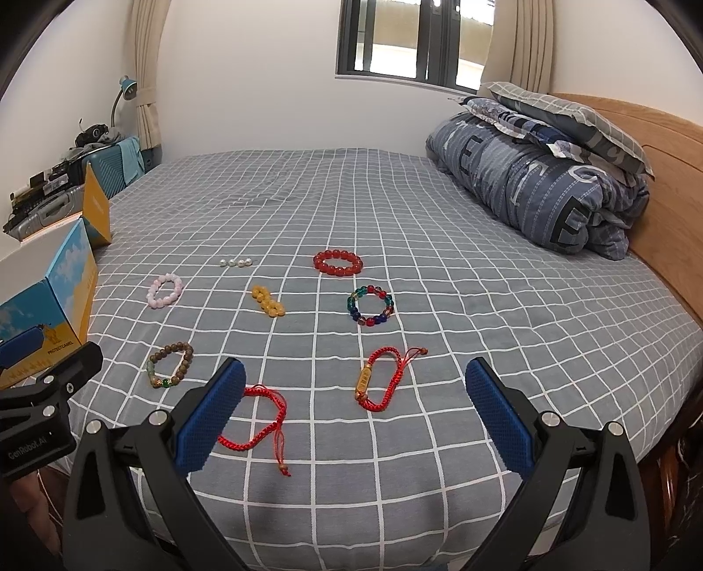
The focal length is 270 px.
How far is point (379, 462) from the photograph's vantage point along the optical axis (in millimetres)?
174

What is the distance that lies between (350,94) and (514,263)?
1052 millimetres

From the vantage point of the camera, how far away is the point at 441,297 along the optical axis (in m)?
0.361

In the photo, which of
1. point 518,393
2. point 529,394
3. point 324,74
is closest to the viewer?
point 518,393

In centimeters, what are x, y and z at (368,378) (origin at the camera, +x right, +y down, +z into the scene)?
(0.9, 8.6, 24.2)

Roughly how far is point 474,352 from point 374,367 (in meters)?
0.116

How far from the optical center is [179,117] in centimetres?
95.4

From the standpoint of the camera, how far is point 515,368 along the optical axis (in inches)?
10.22

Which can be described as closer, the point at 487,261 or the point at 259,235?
the point at 487,261

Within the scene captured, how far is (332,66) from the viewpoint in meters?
0.923

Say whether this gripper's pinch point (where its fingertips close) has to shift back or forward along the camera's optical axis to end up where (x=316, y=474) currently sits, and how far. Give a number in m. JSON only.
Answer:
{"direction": "forward", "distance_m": 0.032}

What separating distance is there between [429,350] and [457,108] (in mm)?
1252

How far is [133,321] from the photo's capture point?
10.31 inches

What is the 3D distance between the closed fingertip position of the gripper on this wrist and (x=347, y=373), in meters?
0.128

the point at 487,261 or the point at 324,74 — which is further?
the point at 324,74

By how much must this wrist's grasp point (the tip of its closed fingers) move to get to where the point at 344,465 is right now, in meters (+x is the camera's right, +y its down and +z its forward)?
(-0.012, 0.097, 0.041)

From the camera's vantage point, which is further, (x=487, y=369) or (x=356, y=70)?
(x=356, y=70)

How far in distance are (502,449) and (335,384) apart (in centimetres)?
18.4

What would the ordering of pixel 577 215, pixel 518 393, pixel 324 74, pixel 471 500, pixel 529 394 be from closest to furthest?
1. pixel 518 393
2. pixel 471 500
3. pixel 529 394
4. pixel 577 215
5. pixel 324 74

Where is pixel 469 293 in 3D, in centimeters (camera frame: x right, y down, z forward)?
(16.0, 1.0, 37.1)

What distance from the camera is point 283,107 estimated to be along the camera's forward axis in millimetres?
1020

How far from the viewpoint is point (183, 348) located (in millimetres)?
247

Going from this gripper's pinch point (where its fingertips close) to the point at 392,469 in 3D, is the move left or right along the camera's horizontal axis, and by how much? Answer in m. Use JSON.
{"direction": "right", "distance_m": 0.024}

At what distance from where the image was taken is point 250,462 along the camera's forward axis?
16.0 centimetres

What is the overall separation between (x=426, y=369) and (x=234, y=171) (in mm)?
1037

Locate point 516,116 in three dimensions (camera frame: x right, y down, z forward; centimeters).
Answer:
(48.1, -52.2, 60.2)

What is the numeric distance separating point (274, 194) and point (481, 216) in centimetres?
62.5
